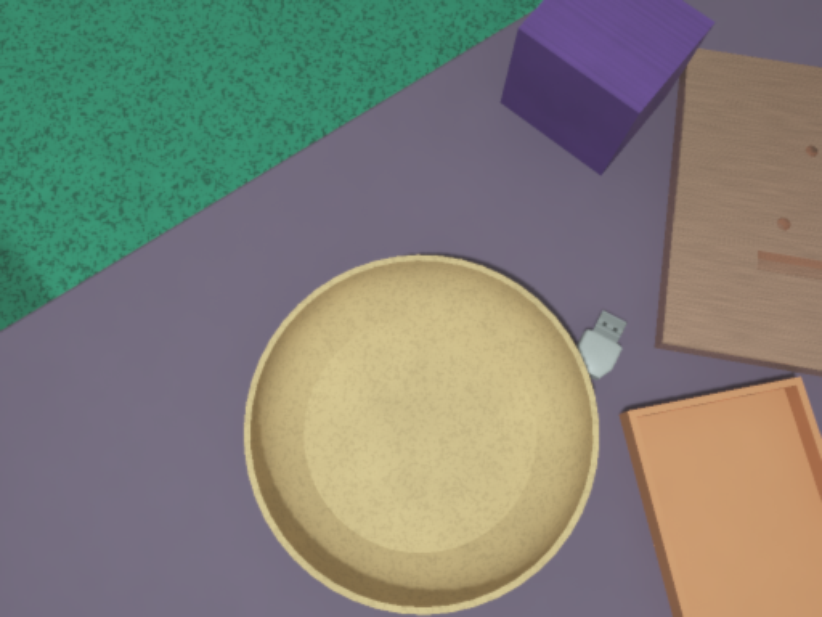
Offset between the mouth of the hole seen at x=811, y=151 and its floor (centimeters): 0.6 cm
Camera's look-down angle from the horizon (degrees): 75°
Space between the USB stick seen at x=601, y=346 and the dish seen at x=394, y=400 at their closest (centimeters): 1.1 cm
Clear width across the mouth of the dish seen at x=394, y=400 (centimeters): 13.5 cm
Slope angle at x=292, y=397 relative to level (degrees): 43°
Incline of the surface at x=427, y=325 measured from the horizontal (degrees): 2°
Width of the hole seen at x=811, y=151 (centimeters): 0.6 cm
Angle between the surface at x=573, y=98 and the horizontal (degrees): 90°
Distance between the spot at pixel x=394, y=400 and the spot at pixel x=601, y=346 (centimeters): 9.4 cm
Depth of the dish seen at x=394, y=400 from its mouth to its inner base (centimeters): 3.1 cm
